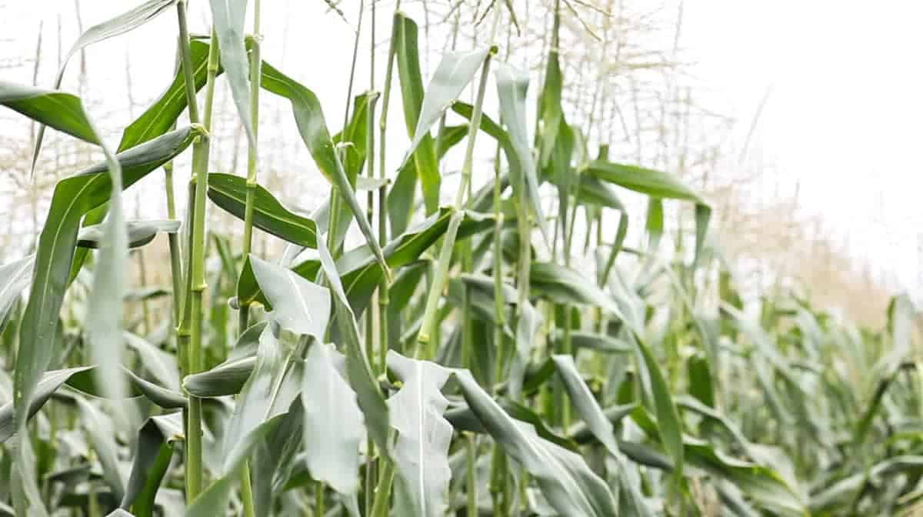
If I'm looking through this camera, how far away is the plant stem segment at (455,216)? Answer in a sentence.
The z-distance from the camera to the plant stem segment at (455,216) is 3.23 metres.
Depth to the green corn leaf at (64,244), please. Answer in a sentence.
From where the picture was taken, the green corn leaf at (64,244) is about 2.68 metres away.
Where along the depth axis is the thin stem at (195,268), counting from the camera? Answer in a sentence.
Seen from the camera, the thin stem at (195,268) lies at a depth of 2.89 metres.
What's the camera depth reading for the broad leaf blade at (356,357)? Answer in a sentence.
From where the picture was taken, the broad leaf blade at (356,357) is about 2.69 metres away.
